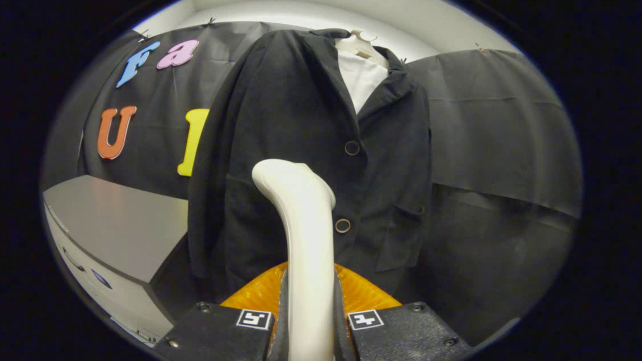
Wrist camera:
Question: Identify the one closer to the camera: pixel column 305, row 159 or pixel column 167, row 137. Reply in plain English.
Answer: That would be pixel column 305, row 159.

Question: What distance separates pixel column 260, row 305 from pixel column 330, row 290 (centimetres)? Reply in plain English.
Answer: Around 4.2 cm.

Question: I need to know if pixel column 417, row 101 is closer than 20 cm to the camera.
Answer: no

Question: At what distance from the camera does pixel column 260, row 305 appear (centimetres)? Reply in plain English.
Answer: It's about 6.9 cm away.

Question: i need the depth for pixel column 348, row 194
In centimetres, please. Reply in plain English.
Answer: Looks like 24.5 cm.

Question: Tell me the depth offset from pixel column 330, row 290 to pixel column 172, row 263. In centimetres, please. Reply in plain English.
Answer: 8.4 cm behind.

